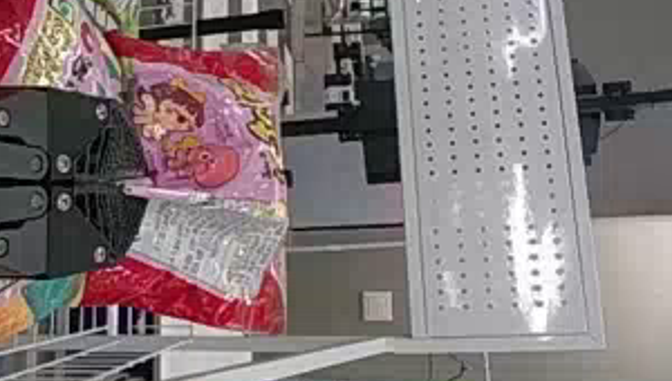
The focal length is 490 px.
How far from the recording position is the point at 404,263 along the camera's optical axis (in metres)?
2.141

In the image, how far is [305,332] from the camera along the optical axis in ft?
7.048

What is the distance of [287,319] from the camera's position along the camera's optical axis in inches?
85.53

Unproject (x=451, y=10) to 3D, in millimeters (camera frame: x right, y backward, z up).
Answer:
(132, -563, 209)

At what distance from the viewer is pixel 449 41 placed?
55.7 centimetres

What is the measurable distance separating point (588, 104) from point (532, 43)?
0.981m

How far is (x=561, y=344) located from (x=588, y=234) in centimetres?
11.4

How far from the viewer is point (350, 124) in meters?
1.466

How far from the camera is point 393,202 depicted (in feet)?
7.129

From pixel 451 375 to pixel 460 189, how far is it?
1.747 metres

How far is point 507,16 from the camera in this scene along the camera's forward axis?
558 mm

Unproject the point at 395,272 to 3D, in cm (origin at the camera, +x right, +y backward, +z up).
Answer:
(25.3, -213.4, -35.4)

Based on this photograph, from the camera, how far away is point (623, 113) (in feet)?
4.584

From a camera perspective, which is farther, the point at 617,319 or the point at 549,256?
the point at 617,319

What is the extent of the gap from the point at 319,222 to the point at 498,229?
171.5cm

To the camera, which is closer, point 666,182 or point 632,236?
point 632,236

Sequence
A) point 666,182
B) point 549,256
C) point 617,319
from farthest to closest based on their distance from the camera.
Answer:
point 666,182
point 617,319
point 549,256
